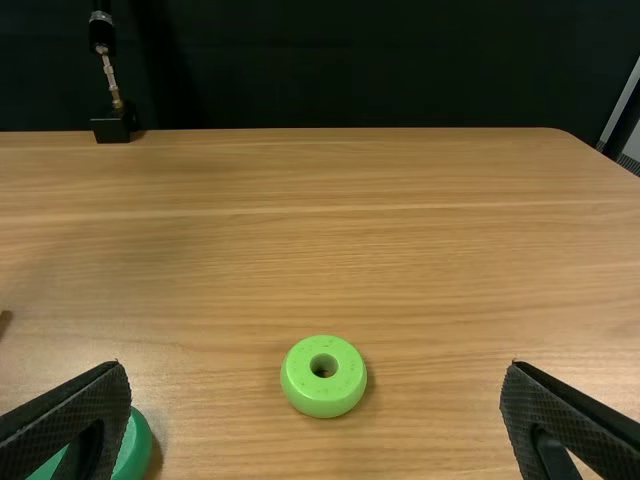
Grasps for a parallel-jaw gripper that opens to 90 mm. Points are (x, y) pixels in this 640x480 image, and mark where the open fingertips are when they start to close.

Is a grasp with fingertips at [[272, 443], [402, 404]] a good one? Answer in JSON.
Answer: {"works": false, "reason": "slips"}

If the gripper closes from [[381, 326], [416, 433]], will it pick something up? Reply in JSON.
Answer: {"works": false, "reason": "misses"}

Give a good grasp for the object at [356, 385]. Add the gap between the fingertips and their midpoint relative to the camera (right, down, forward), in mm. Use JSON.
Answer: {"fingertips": [[265, 377], [381, 387]], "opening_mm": 74, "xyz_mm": [6, 90, 248]}

